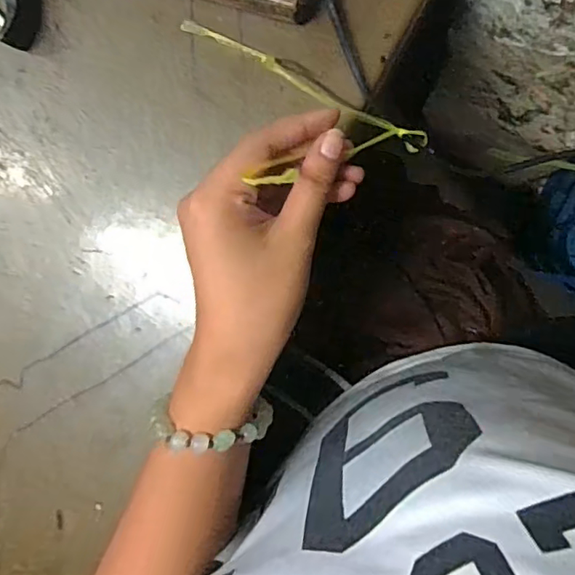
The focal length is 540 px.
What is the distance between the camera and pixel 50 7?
1.069 ft

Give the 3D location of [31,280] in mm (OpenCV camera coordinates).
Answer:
(-147, -9, 344)

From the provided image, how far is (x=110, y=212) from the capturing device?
332mm

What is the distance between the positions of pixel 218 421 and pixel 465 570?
0.128 m

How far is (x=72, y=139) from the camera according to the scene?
0.331 m

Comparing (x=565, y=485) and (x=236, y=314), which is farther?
(x=236, y=314)

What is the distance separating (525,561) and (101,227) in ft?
0.887

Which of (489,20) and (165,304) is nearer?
(165,304)

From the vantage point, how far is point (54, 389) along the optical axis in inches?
13.53

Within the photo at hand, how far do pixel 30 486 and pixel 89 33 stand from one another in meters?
0.266

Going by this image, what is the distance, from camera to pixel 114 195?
13.01 inches

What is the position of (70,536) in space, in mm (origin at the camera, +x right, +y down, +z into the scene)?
(-117, 133, 352)

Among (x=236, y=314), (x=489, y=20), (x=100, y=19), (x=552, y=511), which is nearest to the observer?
(x=552, y=511)

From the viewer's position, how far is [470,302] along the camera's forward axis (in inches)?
16.59

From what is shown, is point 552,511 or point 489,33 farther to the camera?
point 489,33

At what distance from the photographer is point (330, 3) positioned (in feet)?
0.948

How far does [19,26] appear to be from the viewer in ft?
1.057

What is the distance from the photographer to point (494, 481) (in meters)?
0.191

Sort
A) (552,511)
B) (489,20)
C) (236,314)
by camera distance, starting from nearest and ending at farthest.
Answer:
(552,511) < (236,314) < (489,20)

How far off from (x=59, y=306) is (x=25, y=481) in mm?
100

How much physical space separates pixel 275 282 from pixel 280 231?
0.076 feet

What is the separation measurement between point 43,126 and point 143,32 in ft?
0.268

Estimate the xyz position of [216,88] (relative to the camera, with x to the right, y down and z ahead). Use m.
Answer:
(-0.041, -0.120, 0.313)
